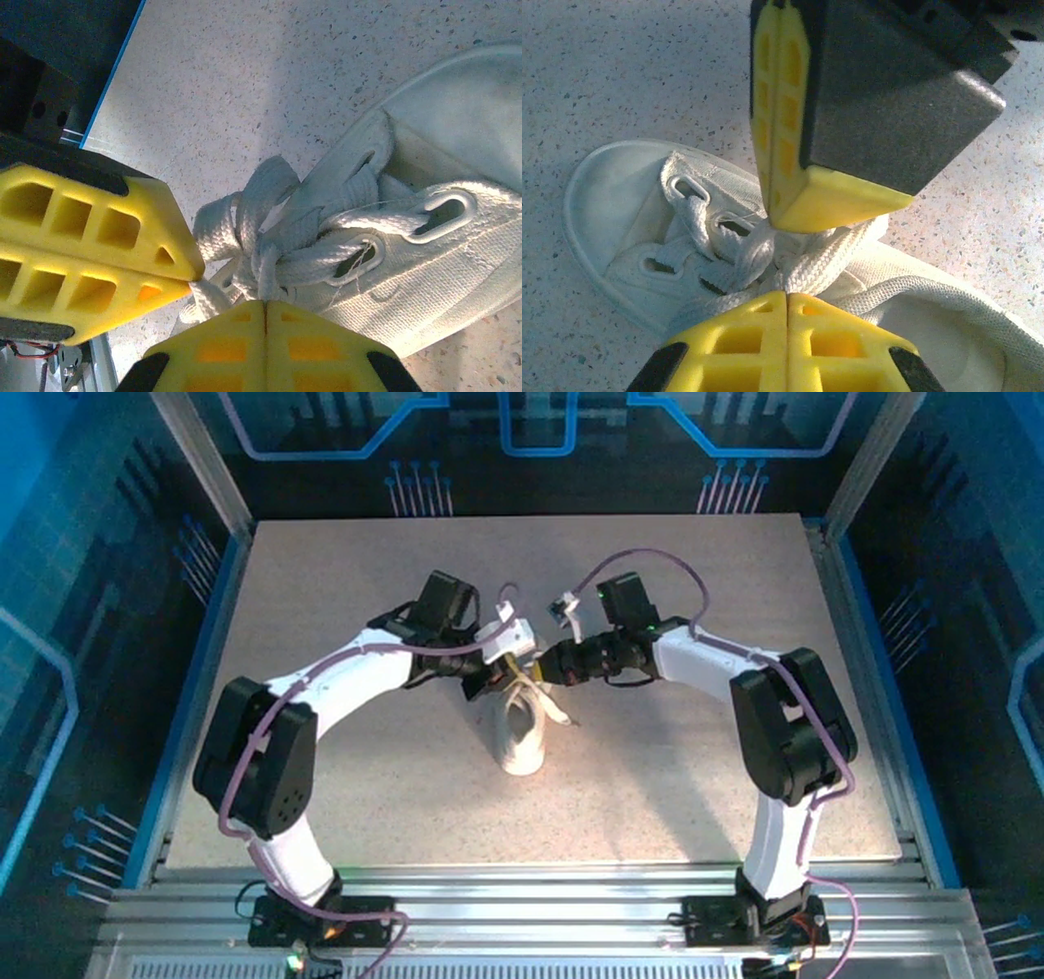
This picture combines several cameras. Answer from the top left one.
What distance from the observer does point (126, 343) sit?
0.332m

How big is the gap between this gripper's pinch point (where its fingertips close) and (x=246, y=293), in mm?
20

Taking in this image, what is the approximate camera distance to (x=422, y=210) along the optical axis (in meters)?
0.106

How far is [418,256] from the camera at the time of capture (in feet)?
0.342

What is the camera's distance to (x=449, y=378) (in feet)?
0.450

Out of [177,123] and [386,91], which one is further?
[177,123]

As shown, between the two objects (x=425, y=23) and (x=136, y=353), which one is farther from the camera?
(x=136, y=353)

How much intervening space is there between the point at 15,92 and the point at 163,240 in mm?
74

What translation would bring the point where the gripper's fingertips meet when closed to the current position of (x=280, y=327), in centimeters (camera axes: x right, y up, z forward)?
(0.3, 0.5, -1.9)

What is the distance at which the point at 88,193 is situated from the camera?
0.279 feet

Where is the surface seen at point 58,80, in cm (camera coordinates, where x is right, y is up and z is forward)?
(-7.7, 4.5, 12.0)

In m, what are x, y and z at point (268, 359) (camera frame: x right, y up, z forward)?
(0.001, -0.031, 0.061)

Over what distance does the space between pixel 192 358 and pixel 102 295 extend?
0.047 meters

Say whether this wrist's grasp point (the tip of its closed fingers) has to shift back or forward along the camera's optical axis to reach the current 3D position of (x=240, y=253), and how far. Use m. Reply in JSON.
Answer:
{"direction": "forward", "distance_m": 0.024}

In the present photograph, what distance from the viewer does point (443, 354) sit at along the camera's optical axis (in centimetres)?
14.0

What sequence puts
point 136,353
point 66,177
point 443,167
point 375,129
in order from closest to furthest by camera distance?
1. point 66,177
2. point 443,167
3. point 375,129
4. point 136,353

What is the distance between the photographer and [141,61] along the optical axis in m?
0.461

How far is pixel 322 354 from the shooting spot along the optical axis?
2.81 inches

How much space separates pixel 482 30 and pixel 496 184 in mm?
105

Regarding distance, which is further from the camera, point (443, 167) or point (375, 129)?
point (375, 129)

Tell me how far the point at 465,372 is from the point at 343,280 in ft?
0.251

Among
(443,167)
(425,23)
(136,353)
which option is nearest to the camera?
(443,167)

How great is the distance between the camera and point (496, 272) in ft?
0.327

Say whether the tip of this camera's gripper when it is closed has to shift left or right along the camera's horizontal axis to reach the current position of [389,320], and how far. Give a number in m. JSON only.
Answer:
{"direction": "right", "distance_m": 0.042}

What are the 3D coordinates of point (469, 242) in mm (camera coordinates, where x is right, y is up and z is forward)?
(66, -14, 100)

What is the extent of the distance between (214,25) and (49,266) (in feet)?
1.058

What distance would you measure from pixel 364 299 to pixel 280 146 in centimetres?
14.6
